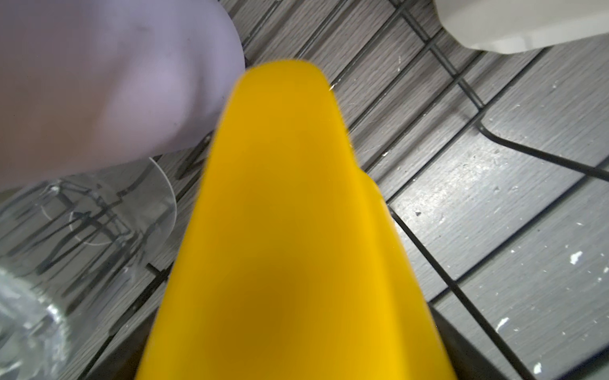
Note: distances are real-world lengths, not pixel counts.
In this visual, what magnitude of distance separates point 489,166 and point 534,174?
0.034m

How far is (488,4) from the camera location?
110 millimetres

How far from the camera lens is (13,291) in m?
0.084

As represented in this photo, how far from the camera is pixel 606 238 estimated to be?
218 millimetres

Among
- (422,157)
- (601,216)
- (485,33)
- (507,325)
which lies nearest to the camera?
(485,33)

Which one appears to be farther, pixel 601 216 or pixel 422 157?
pixel 601 216

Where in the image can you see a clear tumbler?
(4, 269)

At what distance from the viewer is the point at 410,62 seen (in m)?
0.159

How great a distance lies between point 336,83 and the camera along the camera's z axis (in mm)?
171

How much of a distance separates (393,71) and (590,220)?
187 mm

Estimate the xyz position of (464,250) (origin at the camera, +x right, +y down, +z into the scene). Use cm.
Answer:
(12.4, 4.3, 21.8)

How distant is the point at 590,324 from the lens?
9.64 inches

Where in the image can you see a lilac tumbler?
(45, 63)

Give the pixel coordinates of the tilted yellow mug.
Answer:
(293, 248)

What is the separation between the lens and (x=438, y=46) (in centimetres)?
16.0

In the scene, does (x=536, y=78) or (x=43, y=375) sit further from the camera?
(x=536, y=78)

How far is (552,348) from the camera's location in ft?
0.828

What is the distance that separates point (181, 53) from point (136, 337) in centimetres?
8.0

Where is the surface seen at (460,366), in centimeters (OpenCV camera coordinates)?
(3.9, 4.2, 7.3)

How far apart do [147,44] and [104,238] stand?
0.288ft
